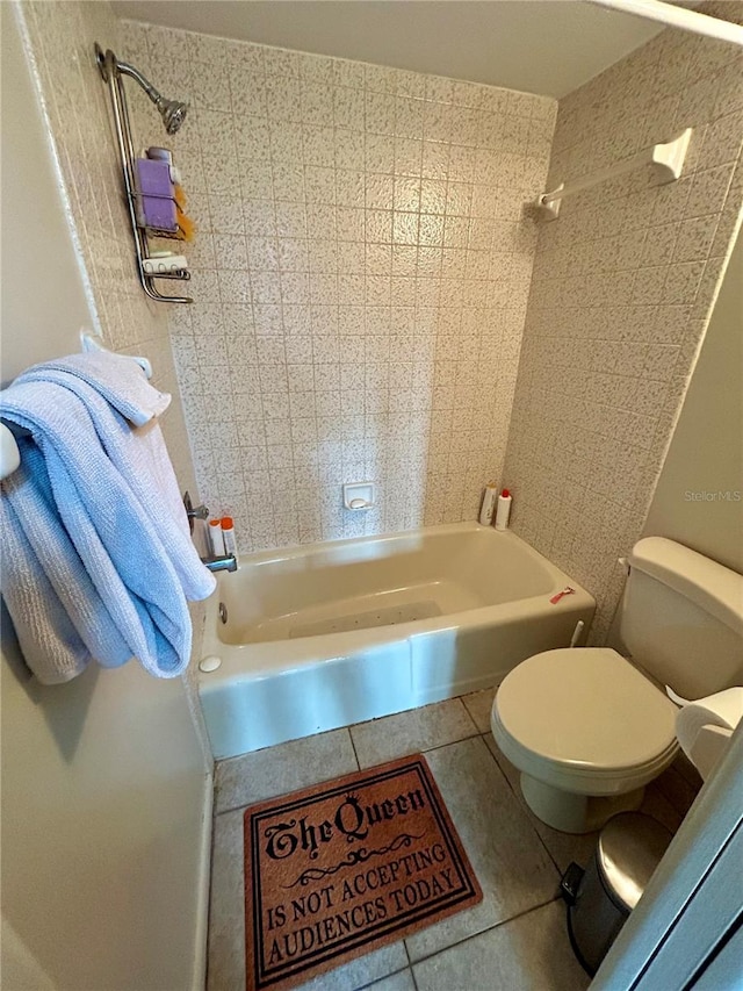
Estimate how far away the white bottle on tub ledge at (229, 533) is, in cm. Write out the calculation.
Edge pixels: (226, 516), (231, 556)
True size ≈ 16.6 cm
Size in the image = √((231 − 226)² + (556 − 516)²) = 40 px
Focal length ≈ 390 px
Depth = focal length × true size / size in the image = 390 × 16.6 / 40 = 161.9 cm
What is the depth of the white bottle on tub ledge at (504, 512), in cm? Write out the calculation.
Edge pixels: (506, 488), (500, 530)
True size ≈ 20.9 cm
Size in the image = √((506 − 500)² + (530 − 488)²) = 42 px
Depth = focal length × true size / size in the image = 390 × 20.9 / 42 = 194.1 cm
